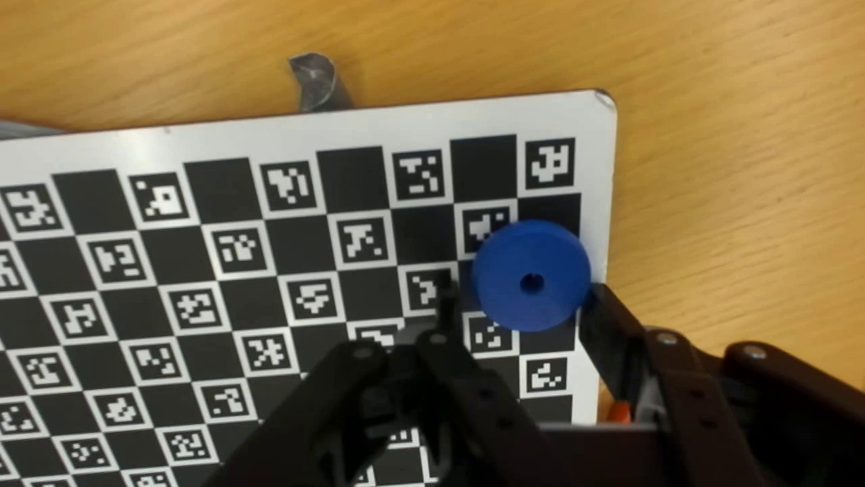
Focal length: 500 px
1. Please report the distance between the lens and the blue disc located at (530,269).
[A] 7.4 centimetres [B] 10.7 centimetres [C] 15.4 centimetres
[C] 15.4 centimetres
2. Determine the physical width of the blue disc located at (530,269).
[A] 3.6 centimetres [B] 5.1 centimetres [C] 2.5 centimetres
[A] 3.6 centimetres
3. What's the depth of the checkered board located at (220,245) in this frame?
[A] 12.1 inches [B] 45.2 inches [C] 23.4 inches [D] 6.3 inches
[D] 6.3 inches
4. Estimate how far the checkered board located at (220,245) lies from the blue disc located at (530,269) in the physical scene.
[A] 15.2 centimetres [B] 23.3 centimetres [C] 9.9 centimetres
[C] 9.9 centimetres
